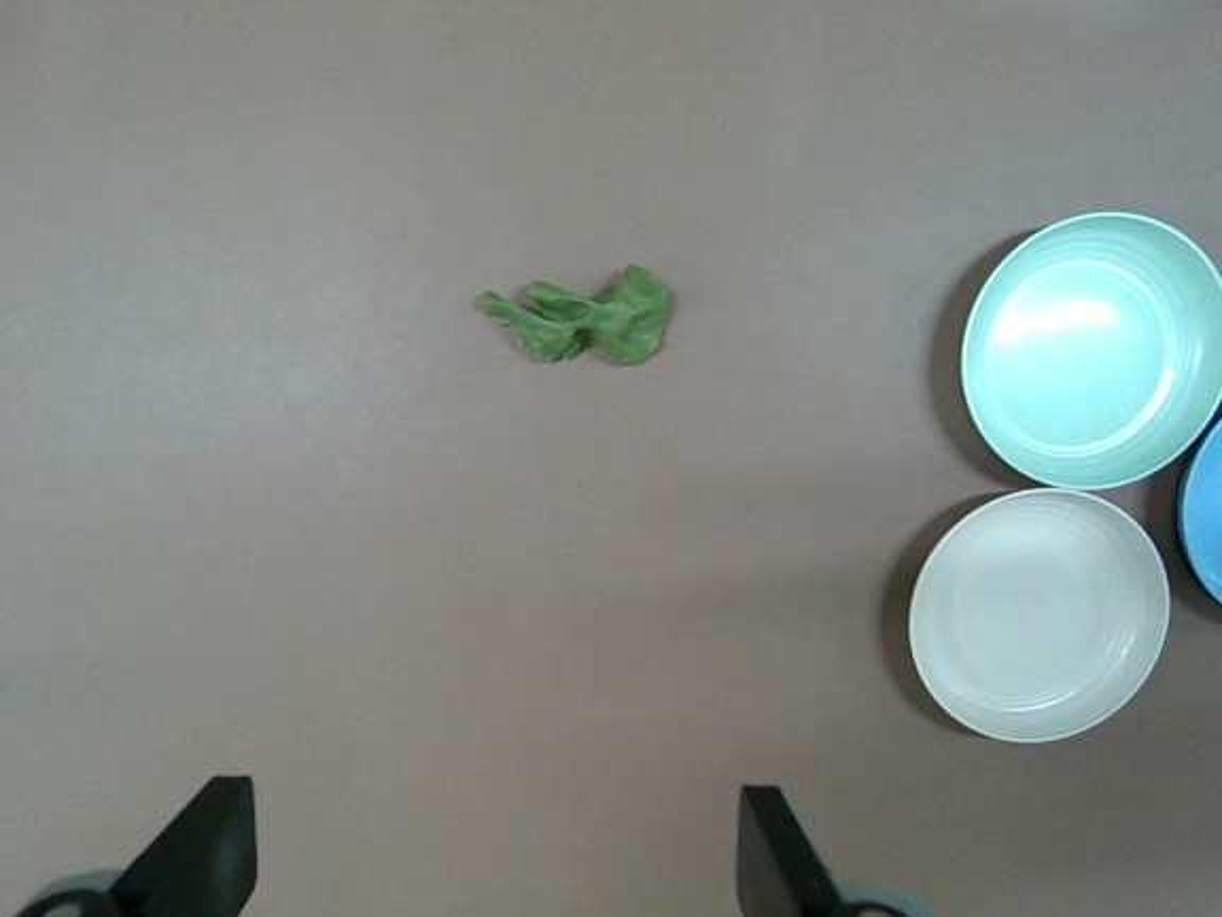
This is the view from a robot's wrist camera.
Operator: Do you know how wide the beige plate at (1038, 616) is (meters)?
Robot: 0.200 meters
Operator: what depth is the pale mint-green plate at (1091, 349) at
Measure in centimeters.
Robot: 60.7 centimeters
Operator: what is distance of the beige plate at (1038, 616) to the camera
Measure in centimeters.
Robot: 63.6 centimeters
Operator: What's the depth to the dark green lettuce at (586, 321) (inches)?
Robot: 22.8 inches
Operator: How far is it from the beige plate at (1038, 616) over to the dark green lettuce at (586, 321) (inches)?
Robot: 16.5 inches
